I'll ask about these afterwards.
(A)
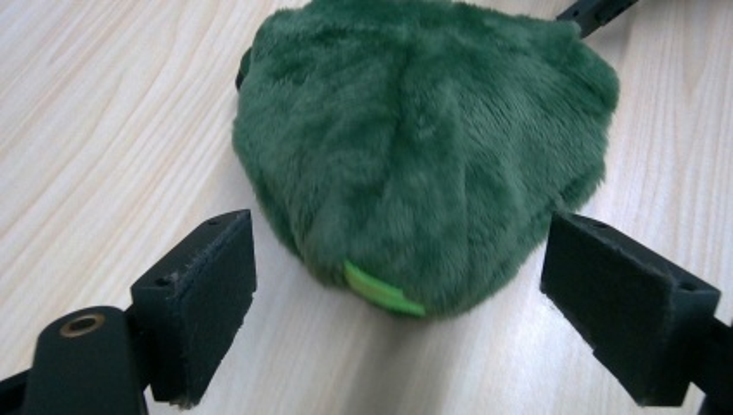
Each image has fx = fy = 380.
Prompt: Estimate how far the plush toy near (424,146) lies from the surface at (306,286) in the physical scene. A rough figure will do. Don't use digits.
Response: eighty-six millimetres

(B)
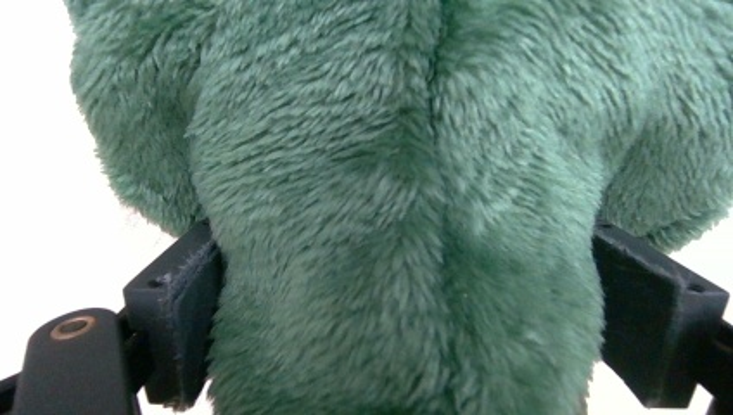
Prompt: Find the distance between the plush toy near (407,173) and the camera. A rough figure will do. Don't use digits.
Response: sixty-seven millimetres

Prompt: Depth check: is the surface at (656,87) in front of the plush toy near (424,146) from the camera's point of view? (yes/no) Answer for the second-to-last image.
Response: no

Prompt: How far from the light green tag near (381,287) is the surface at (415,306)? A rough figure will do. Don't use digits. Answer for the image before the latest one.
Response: fourteen millimetres

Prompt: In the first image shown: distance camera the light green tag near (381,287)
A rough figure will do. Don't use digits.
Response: one hundred twenty-five millimetres

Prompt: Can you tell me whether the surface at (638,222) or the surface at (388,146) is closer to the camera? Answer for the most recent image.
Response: the surface at (388,146)

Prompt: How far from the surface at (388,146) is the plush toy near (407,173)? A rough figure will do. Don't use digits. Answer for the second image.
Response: six millimetres

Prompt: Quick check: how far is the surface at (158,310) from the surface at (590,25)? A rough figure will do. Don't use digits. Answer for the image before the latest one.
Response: two hundred thirty-eight millimetres

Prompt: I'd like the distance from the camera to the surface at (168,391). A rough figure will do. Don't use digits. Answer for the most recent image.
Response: sixty-nine millimetres

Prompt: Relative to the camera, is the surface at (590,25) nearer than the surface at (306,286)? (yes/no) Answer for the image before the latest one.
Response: no

